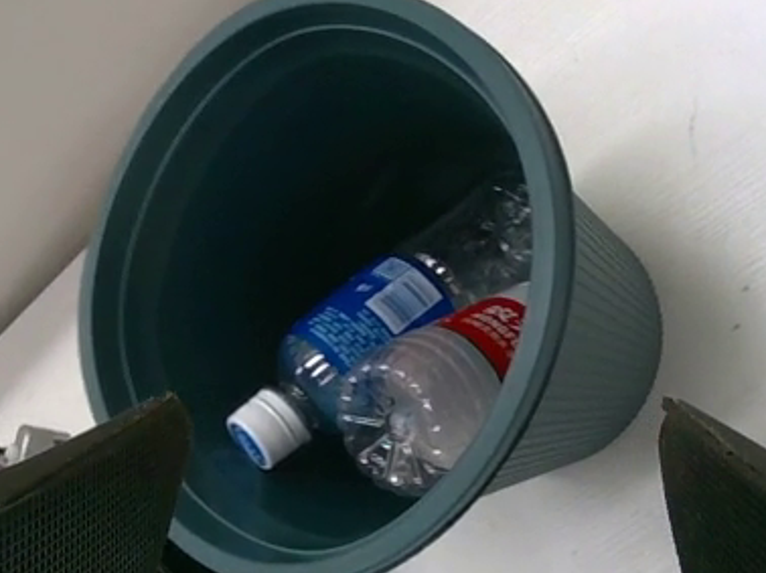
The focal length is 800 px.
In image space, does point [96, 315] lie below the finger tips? No
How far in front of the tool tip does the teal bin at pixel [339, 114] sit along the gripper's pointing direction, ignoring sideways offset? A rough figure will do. 24 cm
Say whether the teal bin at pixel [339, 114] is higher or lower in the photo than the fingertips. Higher
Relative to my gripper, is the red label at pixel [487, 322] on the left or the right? Right
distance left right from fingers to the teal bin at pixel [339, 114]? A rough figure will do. Left by 5 cm
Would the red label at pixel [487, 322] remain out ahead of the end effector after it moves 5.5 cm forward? Yes
